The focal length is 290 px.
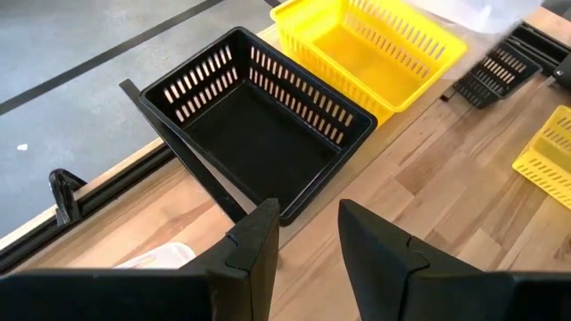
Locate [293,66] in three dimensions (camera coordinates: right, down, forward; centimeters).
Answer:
(0.5, -8.1, 24.2)

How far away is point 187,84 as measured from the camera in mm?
257

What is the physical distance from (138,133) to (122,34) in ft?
2.484

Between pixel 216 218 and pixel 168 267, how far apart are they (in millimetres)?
83

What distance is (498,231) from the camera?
396 millimetres

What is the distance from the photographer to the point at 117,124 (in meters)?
1.477

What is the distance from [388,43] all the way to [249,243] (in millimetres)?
333

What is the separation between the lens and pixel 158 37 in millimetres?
1761

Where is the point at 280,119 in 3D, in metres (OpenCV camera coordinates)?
(-0.007, -0.043, 0.286)

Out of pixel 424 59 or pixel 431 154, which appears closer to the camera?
pixel 424 59

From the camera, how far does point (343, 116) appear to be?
0.239 meters

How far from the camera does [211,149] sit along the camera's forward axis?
0.893ft

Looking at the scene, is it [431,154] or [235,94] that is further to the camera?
[431,154]

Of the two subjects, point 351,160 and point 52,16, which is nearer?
point 351,160

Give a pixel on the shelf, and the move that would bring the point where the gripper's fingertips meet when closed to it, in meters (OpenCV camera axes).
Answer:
(254,116), offset (-0.043, -0.066, 0.179)

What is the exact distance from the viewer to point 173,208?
1.290 feet

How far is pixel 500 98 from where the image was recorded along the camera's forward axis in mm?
456

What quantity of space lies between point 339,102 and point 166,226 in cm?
28.5
